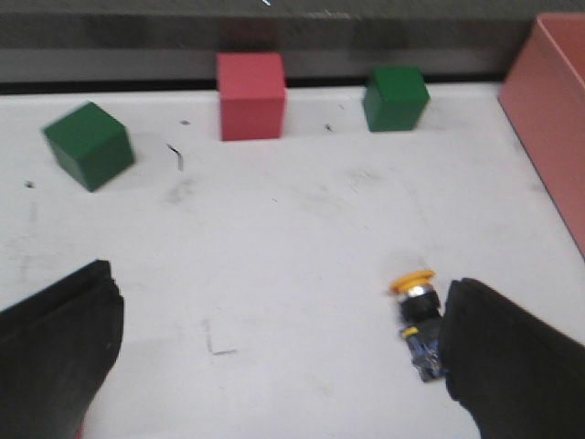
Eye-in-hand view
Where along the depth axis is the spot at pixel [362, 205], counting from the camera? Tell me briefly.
Looks like 41.8 centimeters.
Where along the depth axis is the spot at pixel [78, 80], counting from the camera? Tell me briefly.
Looks like 45.4 centimeters.
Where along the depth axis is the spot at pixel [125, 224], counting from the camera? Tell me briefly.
Looks like 38.2 centimeters.
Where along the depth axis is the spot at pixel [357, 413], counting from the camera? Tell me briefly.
Looks like 32.0 centimeters.
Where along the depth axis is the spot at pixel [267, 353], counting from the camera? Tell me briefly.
Looks like 33.6 centimeters.
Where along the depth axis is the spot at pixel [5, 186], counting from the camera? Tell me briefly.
Looks like 39.1 centimeters.
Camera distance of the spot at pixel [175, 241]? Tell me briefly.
It's 37.8 centimeters away.
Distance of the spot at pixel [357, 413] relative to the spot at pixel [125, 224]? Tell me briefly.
~23.7 centimeters
